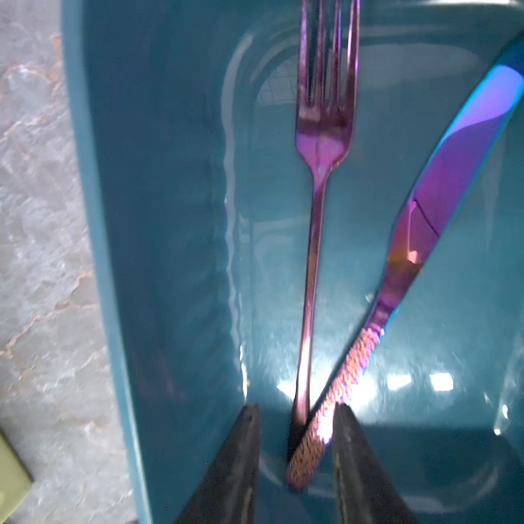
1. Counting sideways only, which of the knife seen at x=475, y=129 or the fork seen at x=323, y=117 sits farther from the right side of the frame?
the fork
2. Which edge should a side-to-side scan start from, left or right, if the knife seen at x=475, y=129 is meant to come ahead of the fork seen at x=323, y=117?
right
